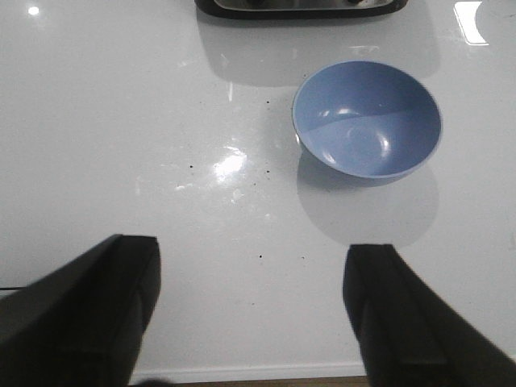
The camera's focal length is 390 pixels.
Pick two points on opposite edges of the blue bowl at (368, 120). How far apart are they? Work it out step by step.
Actual span ~ 13.2 cm
Edge pixels: (301, 86), (432, 152)
Span in the image = sqrt((432 - 301)**2 + (152 - 86)**2) = 147 px
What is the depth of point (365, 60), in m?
0.390
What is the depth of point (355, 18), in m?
0.500
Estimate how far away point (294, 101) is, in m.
0.368
